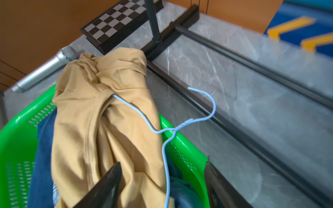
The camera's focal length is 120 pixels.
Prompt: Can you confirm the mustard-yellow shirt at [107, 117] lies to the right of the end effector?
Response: No

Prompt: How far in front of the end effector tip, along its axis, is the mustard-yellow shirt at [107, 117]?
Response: 10.2cm

